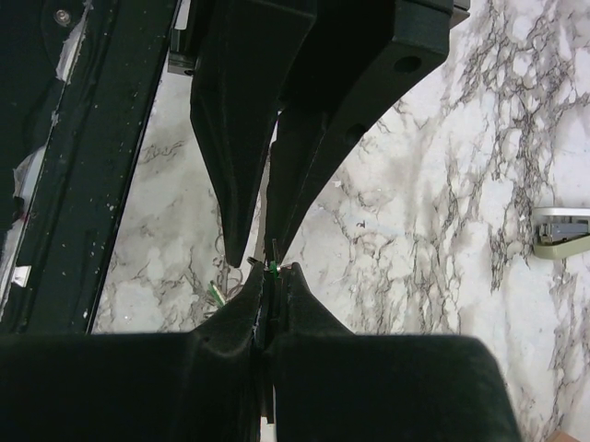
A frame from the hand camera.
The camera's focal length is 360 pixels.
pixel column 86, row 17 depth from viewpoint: 29 cm.
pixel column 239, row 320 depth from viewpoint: 9 cm.
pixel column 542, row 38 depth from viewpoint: 41 cm.
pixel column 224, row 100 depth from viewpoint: 11 cm.
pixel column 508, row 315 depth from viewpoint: 39 cm.
